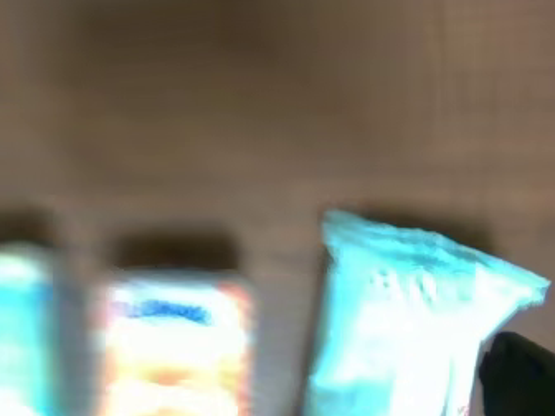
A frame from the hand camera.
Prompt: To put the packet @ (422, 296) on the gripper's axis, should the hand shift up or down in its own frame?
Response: It's down.

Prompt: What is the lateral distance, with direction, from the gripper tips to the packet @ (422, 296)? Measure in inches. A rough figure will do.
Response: For the packet @ (422, 296): 3 in right.

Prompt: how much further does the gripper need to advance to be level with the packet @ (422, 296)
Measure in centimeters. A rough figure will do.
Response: Approx. 8 cm.

